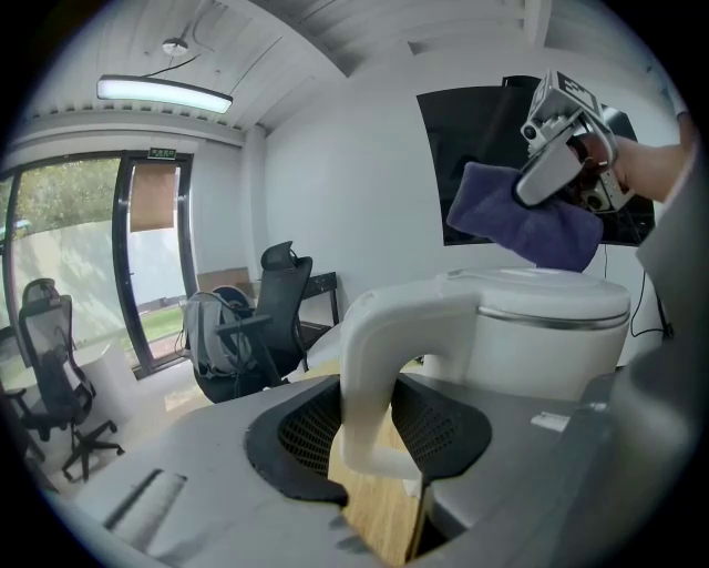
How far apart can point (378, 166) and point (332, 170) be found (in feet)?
1.362

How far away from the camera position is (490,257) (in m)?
0.845

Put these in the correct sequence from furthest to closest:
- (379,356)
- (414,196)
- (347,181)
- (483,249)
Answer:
1. (347,181)
2. (414,196)
3. (483,249)
4. (379,356)

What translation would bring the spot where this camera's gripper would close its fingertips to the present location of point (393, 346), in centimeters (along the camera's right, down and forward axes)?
(1.1, -2.2, -2.7)

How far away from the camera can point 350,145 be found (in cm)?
111.4

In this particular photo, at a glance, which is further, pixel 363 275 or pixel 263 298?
pixel 363 275

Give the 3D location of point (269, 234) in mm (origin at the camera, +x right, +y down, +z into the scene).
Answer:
(-1031, -596, 1791)

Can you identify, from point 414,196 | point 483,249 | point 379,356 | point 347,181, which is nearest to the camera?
point 379,356

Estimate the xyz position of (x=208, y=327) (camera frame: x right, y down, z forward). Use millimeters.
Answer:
(-592, 169, 527)

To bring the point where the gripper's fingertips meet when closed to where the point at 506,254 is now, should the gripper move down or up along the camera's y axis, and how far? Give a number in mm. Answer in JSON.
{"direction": "up", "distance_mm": 236}

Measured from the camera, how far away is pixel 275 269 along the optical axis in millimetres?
998

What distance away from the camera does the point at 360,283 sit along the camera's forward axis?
1320 millimetres

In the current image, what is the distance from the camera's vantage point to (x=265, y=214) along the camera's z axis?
5.784 ft

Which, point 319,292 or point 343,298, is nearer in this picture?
point 319,292

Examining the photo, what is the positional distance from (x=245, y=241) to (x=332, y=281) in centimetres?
131.5

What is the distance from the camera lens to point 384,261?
1187 millimetres

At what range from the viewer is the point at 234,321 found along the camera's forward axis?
1.988 feet

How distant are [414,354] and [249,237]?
7.072ft

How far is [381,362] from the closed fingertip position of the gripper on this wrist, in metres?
0.029

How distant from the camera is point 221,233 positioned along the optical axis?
1589mm

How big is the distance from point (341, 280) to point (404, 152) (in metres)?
1.080

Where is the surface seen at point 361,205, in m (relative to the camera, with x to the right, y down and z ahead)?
(0.031, -0.597, 1.185)

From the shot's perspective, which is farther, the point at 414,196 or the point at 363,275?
the point at 363,275

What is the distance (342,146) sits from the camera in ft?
3.764

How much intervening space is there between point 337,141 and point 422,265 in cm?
125.0

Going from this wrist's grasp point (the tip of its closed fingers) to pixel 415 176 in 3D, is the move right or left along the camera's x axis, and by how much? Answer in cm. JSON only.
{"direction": "right", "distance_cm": 37.6}
